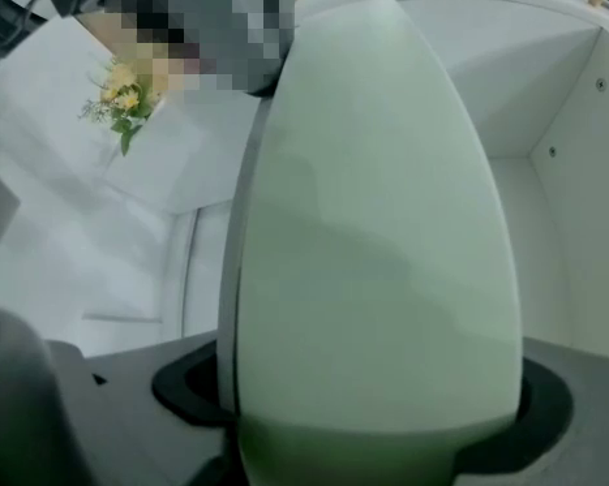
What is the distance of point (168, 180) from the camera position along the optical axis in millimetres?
348

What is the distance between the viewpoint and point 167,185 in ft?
1.20

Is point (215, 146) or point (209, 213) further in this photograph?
point (209, 213)

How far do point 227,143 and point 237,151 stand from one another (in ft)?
0.07

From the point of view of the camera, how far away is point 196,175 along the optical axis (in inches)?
13.19

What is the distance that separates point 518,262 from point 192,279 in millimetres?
623

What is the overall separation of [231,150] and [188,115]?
0.257ft

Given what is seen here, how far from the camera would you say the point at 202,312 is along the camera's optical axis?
41.5 centimetres

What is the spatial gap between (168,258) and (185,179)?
0.816 ft

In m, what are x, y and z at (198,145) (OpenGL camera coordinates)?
(-0.159, 0.139, -0.261)

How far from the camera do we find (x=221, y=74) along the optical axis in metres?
0.07

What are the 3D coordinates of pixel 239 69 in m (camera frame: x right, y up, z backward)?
(-0.030, 0.069, -0.064)

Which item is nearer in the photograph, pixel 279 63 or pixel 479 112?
pixel 279 63

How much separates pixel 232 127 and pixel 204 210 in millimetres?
320

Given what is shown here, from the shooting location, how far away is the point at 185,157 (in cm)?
28.5

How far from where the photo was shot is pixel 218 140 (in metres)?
0.25

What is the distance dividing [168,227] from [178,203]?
0.10 meters

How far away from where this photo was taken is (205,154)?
281 mm

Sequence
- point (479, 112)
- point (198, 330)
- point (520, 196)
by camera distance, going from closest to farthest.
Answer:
point (479, 112), point (520, 196), point (198, 330)

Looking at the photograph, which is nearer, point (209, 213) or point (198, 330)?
point (198, 330)

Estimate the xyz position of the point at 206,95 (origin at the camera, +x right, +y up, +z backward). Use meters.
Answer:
(-0.116, 0.160, -0.183)

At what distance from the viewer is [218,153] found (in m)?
0.28

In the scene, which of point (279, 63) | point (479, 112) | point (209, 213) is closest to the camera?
point (279, 63)
